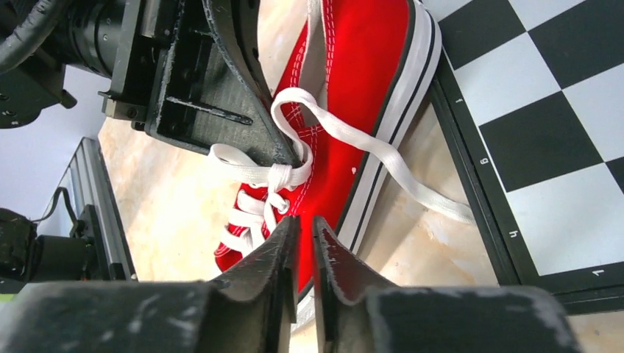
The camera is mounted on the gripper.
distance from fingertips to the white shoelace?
0.03 meters
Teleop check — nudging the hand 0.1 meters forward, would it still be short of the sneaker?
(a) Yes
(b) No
b
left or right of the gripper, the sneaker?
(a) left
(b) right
b
